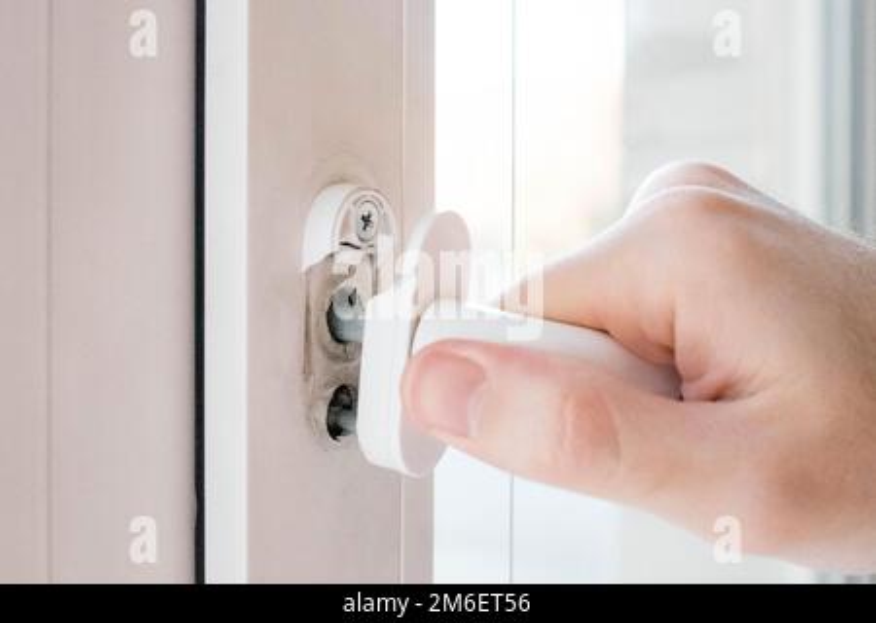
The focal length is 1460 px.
**Question:** camera to the white plastic handle distance pls
Answer in a sentence.
**Answer:** In this image, the depth of the white plastic handle is roughly 12.4 inches.

